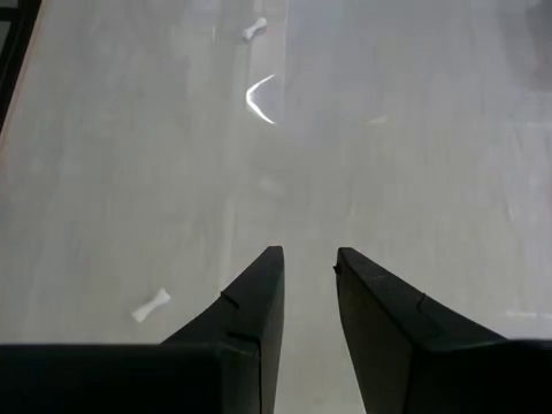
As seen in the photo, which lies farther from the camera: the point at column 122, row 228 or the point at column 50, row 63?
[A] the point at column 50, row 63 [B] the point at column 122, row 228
A
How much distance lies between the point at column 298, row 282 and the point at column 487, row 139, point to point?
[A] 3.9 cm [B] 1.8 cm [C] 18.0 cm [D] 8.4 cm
C
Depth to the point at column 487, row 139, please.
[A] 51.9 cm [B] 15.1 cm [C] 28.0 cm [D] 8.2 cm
C
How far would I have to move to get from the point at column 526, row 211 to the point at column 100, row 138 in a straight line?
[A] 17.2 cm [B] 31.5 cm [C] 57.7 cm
B
